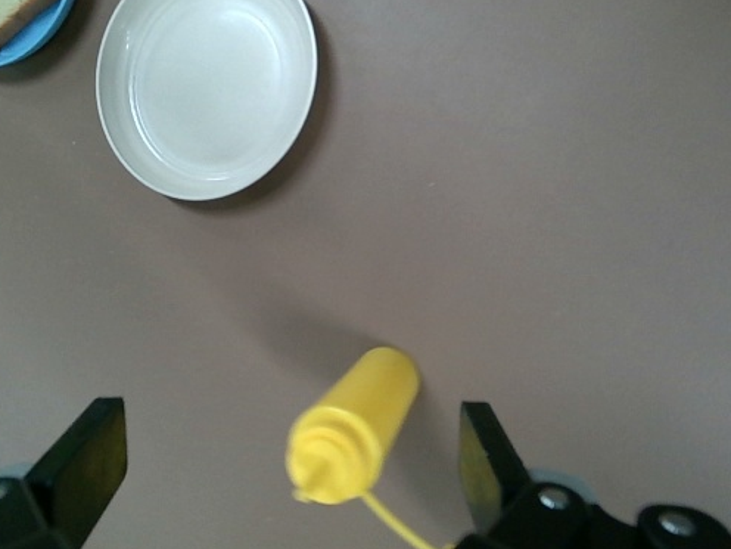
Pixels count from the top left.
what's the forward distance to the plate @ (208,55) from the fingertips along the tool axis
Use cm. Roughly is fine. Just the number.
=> 32
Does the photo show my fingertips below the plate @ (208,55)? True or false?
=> True.
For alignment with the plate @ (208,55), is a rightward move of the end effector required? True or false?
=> False.
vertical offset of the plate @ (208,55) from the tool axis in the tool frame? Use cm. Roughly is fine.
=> 15 up
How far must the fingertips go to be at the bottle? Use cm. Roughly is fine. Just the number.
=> 12
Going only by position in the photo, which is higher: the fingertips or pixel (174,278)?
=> Pixel (174,278).
